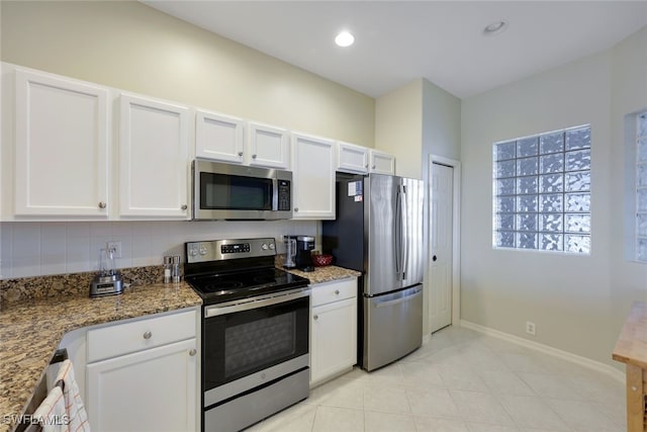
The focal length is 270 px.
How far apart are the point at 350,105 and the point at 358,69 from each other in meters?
0.47

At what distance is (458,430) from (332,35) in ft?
10.2

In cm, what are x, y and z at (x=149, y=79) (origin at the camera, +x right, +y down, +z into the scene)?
(-128, -100, 197)

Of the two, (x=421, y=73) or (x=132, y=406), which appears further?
(x=421, y=73)

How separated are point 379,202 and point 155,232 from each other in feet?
5.98

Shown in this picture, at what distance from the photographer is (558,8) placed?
1.95 m

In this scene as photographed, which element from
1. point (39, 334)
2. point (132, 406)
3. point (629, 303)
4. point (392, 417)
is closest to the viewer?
point (39, 334)

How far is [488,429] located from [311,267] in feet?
5.51

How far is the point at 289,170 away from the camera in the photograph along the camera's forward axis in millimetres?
2289

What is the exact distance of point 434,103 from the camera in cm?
306

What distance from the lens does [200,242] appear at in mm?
2133

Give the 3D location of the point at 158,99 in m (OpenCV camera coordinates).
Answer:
(-1.07, -0.75, 1.73)

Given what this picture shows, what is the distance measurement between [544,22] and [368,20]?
4.53 feet

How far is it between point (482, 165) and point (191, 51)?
10.7 feet

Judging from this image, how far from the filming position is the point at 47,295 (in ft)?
5.33

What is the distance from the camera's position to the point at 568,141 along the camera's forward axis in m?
2.70

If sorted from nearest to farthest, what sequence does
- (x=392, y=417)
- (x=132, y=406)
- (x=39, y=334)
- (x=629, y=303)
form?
(x=39, y=334) < (x=132, y=406) < (x=392, y=417) < (x=629, y=303)

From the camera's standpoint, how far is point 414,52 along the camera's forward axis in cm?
249

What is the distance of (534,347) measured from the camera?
285 centimetres

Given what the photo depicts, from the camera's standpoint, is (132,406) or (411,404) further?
(411,404)

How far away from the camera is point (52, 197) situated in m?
1.42

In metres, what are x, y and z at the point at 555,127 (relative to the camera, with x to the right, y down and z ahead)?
(2.37, -0.90, 2.74)

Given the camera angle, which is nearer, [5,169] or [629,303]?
[5,169]
